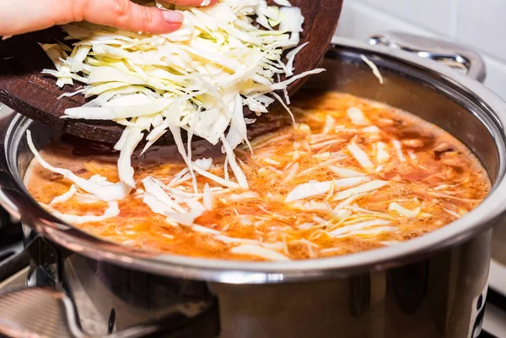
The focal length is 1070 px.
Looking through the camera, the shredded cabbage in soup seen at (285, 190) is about 57.5cm away.
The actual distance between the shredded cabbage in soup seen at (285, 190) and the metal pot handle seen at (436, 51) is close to 15.4cm.
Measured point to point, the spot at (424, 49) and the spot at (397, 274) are 23.1cm apart.
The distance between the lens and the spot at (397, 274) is 47.7cm.
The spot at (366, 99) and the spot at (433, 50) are 5.4cm apart.
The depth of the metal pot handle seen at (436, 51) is 66.2cm.
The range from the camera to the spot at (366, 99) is 68.6cm.
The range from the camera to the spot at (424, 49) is 66.9cm.
